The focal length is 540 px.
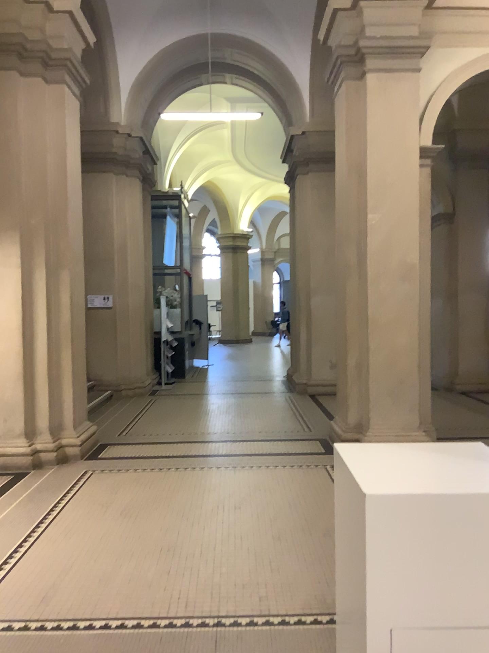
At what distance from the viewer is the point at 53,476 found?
500 centimetres

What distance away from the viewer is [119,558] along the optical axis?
3408 millimetres

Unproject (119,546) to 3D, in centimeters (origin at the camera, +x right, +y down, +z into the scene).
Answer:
(-82, 150, 359)

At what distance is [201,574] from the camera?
3207 millimetres

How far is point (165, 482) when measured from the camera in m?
4.85

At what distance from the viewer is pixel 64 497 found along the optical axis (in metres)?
4.48

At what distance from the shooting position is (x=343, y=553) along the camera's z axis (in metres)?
2.03

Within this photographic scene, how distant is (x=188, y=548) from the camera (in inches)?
139

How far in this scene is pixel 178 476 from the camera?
4977 mm

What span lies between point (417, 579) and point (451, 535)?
165mm

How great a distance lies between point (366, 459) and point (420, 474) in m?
0.21

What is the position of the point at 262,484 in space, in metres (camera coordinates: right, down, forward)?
(0.16, 1.43, 4.70)

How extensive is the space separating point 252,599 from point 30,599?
1.20 m

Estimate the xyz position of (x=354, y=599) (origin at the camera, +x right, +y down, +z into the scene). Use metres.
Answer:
(0.40, 1.01, 1.94)

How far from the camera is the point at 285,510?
4121mm
